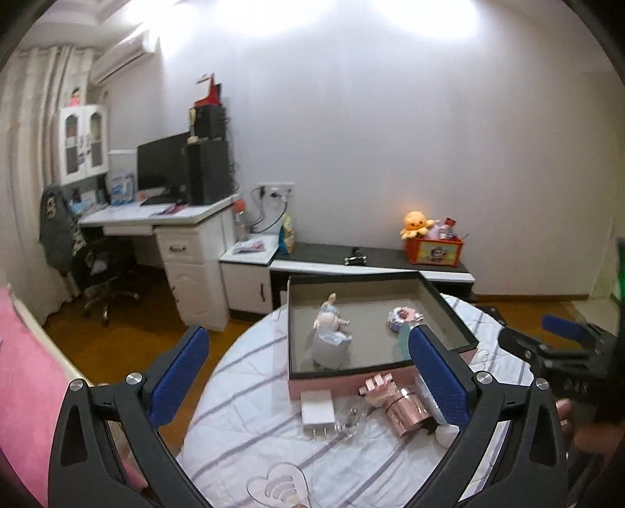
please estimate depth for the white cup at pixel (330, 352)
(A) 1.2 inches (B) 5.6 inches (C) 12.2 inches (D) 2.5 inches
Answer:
C
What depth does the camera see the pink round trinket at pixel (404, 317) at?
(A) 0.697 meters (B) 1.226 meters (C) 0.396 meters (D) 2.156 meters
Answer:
C
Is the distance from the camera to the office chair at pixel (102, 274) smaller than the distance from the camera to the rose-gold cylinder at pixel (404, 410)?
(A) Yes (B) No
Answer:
B
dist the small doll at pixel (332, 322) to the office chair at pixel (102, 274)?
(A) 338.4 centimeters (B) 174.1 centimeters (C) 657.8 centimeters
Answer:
B
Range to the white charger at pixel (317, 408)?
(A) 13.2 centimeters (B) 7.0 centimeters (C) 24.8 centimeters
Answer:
C
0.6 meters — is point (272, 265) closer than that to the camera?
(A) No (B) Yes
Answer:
A
